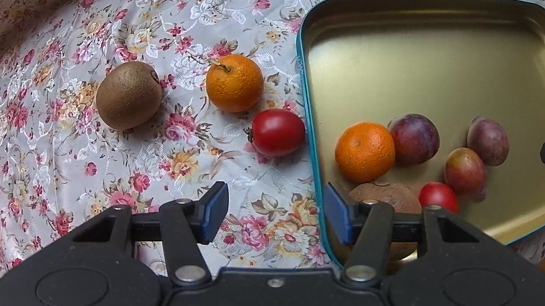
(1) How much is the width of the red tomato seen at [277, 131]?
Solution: About 36 mm, judging by the image.
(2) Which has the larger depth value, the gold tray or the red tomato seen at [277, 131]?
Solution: My answer is the gold tray.
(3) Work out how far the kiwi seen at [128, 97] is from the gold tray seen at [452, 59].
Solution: Best guess: 270 mm.
